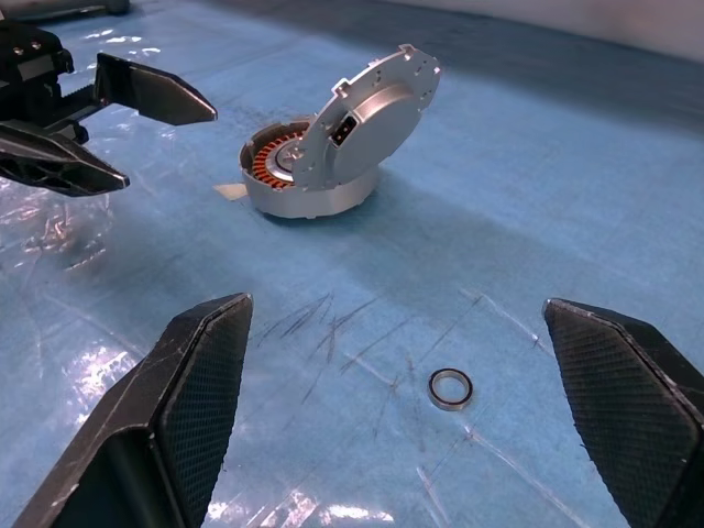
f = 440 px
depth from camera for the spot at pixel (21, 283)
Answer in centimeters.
26.2
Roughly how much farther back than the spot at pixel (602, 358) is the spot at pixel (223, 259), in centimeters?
18.7
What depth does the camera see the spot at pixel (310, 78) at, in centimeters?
47.2
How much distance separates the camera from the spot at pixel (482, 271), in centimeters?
24.5
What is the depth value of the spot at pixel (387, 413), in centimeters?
18.8
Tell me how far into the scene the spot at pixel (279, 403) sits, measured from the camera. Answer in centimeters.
19.4
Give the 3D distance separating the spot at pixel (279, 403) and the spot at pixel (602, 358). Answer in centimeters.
14.5
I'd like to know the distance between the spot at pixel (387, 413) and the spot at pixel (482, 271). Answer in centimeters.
10.2
